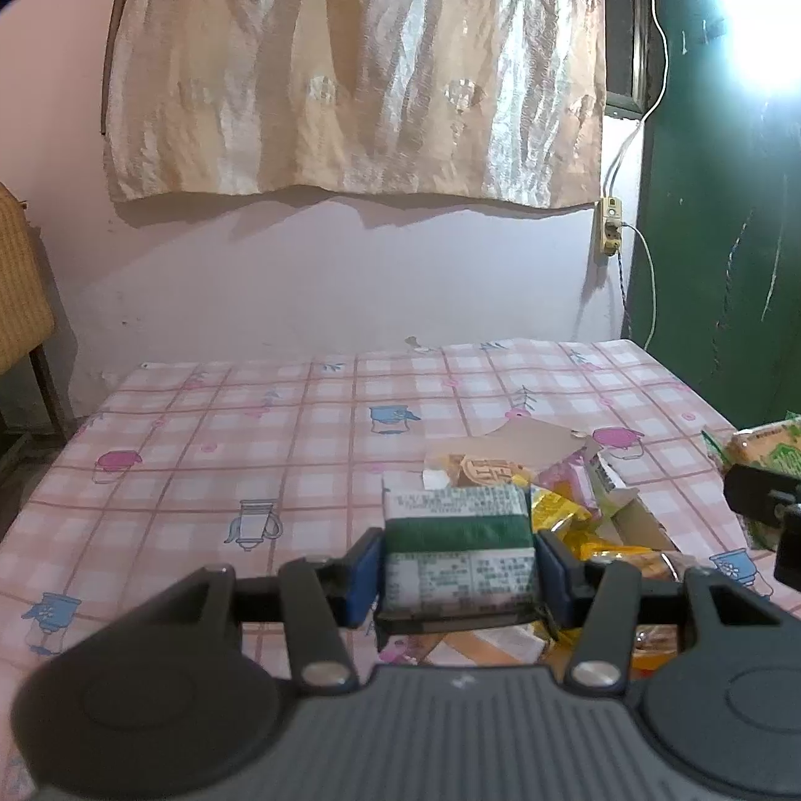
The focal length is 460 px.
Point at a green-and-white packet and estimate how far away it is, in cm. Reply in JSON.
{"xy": [458, 554], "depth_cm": 13.0}
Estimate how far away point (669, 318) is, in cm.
104.3
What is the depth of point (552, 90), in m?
0.87
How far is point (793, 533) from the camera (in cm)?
8.5
